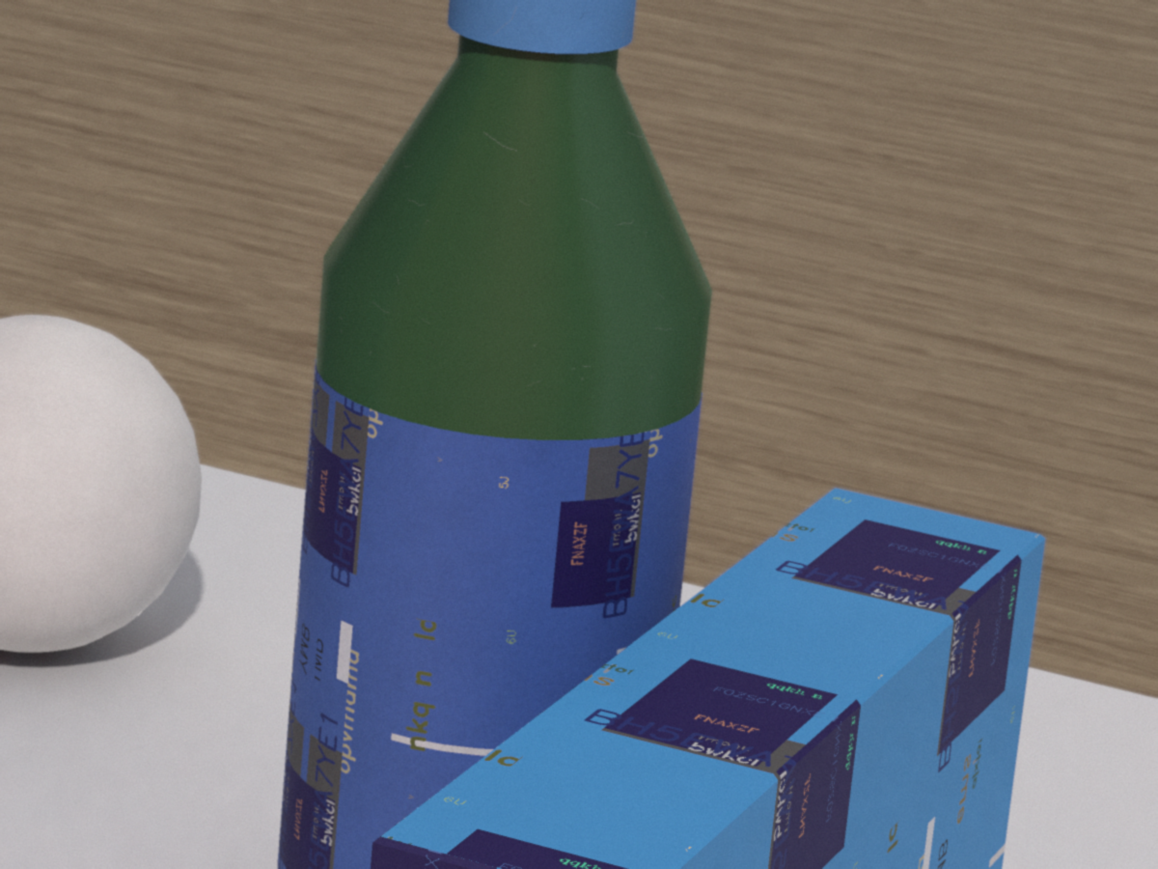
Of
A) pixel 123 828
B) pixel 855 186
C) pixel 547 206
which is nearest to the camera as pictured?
pixel 547 206

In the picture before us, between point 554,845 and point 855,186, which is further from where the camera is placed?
point 855,186

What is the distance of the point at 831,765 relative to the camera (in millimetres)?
645

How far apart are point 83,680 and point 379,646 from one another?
0.166m

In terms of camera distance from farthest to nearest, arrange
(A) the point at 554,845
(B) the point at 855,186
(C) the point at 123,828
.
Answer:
(B) the point at 855,186 → (C) the point at 123,828 → (A) the point at 554,845

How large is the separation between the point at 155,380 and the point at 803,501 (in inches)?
101.75

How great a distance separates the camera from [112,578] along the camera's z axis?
2.810 ft

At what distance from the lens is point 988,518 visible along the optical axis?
3.443 meters

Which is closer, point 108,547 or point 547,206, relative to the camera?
point 547,206

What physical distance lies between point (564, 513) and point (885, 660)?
6.7 centimetres

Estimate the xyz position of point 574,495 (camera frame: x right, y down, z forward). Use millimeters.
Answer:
(-1, 10, 709)

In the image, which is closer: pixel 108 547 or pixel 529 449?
pixel 529 449

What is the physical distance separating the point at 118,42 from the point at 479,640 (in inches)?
155.88

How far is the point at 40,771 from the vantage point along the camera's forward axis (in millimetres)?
827

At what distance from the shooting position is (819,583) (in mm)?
698

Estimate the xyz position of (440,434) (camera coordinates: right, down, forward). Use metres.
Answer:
(-0.022, 0.000, 0.705)

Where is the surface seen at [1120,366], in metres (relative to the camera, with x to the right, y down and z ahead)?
(0.471, -0.059, 3.855)

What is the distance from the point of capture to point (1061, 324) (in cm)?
395.8

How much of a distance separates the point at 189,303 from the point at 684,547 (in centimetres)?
306.9

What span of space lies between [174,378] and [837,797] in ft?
9.717

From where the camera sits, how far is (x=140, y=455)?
2.806 ft

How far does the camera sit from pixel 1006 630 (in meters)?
0.719

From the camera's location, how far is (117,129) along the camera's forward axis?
4.295 metres
